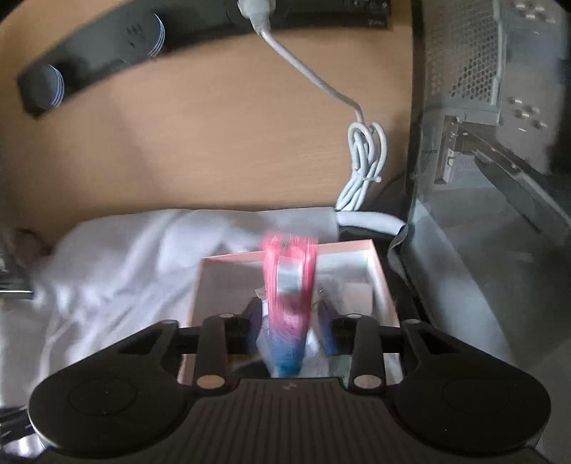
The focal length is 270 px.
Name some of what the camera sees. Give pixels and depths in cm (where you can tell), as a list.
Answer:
- wooden desk [200,143]: 29.6 cm
- coiled white cable [364,168]
- white cloth [118,264]: 31.7 cm
- open pink box [378,282]: 25.9 cm
- pink-and-blue tube [290,303]
- black power strip [118,46]: 17.1 cm

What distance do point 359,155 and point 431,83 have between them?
11.2 cm

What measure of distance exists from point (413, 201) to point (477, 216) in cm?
7.8

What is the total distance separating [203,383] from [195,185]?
31.8cm

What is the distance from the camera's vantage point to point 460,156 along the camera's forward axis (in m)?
0.227

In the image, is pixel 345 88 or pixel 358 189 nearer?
pixel 345 88

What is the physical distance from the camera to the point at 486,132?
18.7cm

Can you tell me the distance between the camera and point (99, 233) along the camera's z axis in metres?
0.311

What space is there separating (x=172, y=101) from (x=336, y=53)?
19.3cm

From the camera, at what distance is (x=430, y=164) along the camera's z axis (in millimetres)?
240

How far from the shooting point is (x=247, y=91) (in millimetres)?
259

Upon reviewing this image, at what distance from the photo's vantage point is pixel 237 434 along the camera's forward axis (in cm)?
4.0

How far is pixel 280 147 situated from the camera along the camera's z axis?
307mm

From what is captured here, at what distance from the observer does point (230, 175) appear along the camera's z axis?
1.076 ft

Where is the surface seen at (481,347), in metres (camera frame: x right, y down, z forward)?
(0.152, 0.082, 0.157)

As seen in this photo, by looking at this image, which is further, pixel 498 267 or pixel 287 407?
pixel 498 267

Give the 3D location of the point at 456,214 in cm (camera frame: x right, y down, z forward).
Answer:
(16.4, -2.8, 22.3)
